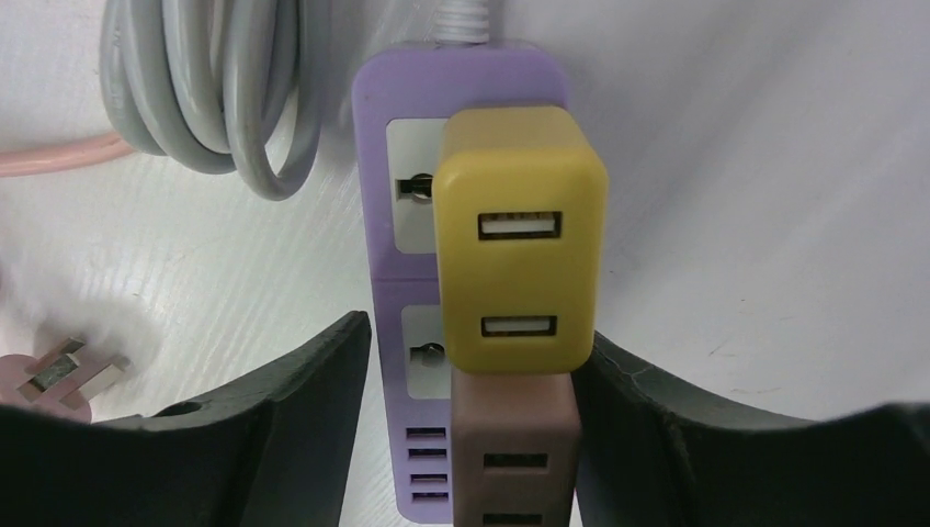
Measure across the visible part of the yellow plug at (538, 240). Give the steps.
Real size ≈ 2.5 cm
Edges: (438, 240), (601, 240)
Size in pixels = 601 - 438 = 163 px
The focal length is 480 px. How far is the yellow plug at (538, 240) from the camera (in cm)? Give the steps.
Distance from the camera = focal length · real size / size in pixels = 480 · 2.5 / 163 = 7.4 cm
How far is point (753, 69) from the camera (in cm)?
13.0
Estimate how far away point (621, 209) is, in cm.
14.9
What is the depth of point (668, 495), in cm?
6.3
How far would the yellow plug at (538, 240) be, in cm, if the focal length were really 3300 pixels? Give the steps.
Distance from the camera = focal length · real size / size in pixels = 3300 · 2.5 / 163 = 50.6 cm
